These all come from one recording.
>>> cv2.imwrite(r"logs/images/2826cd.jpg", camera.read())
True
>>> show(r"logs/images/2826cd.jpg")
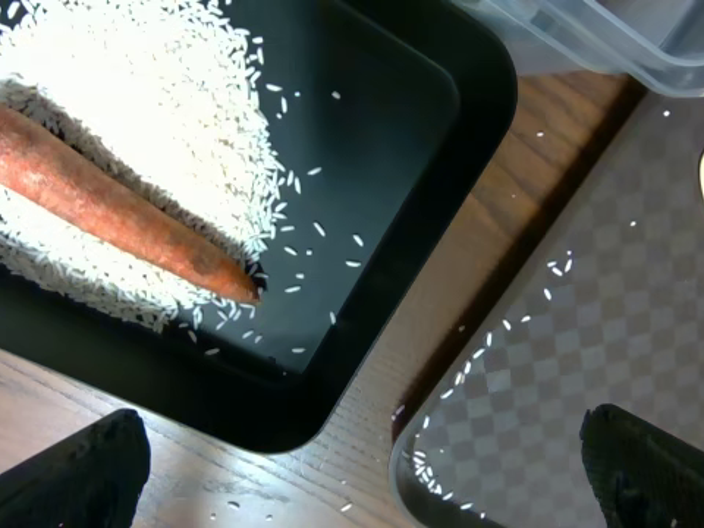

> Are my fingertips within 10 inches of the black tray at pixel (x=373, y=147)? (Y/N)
Y.
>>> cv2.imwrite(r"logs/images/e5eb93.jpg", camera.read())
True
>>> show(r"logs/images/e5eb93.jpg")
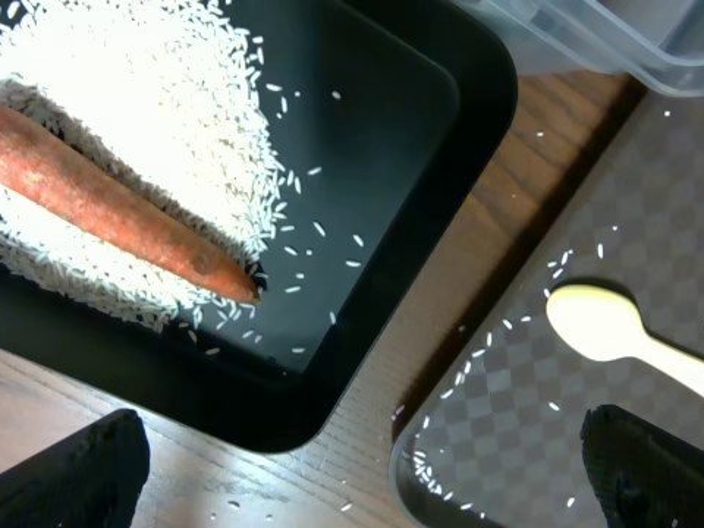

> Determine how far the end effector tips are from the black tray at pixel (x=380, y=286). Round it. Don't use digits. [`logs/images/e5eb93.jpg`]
Five inches.
